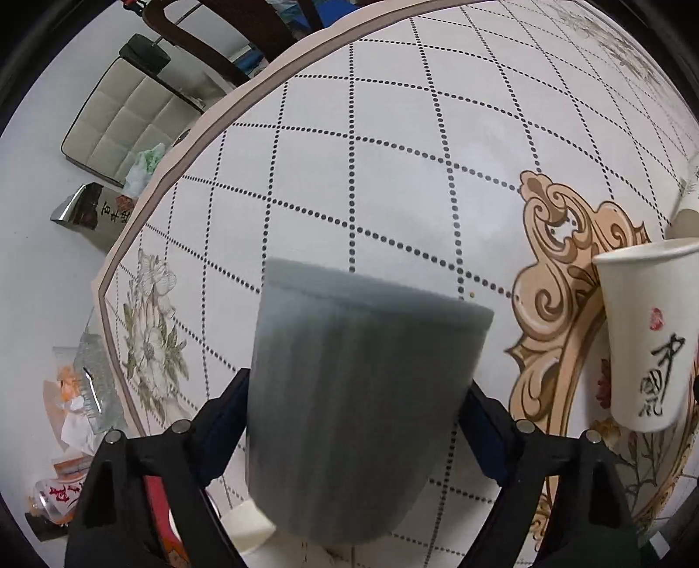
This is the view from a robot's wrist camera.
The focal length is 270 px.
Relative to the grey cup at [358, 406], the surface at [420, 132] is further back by 7.1 centimetres.
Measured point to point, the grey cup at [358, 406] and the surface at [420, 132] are 15.3 centimetres apart.
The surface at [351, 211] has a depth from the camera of 14.8 centimetres.
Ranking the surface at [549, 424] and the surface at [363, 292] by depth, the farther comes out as the surface at [549, 424].
